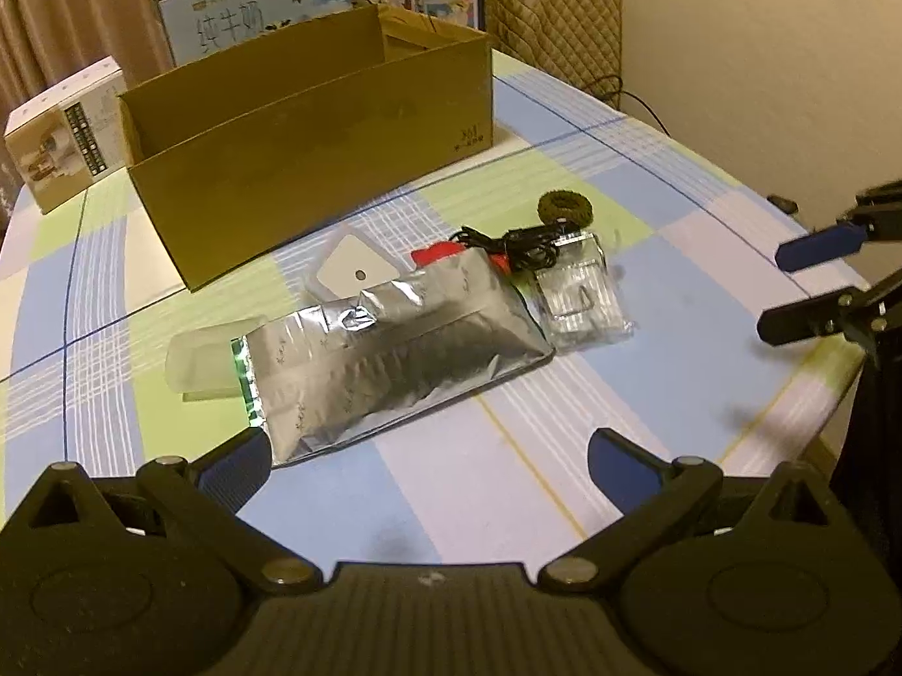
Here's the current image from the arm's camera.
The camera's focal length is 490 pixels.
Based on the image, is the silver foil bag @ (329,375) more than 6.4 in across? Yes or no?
no

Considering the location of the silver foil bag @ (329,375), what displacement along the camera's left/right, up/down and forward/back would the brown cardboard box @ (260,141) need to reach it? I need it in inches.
2.8 in right / 6.5 in down / 2.5 in back

